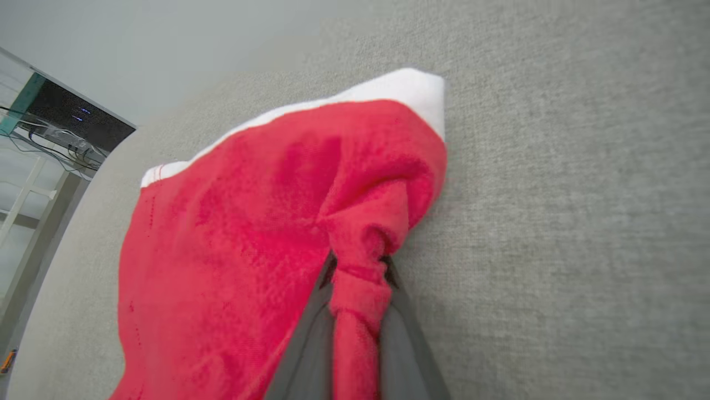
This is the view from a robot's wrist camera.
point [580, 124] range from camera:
8 cm
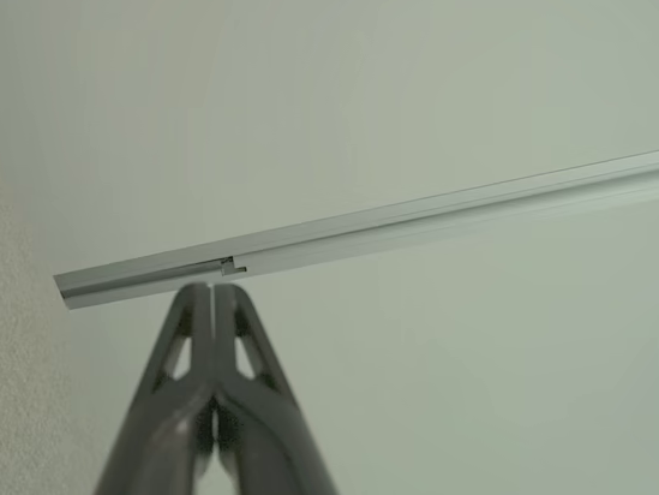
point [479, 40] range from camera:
74 cm
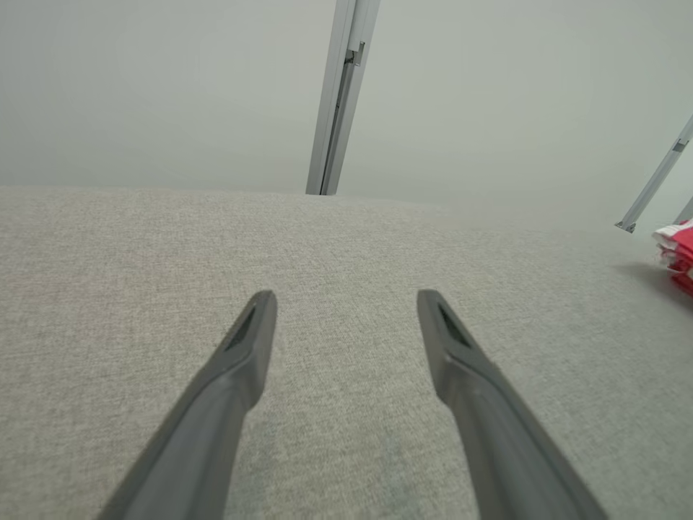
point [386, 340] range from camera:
19 cm
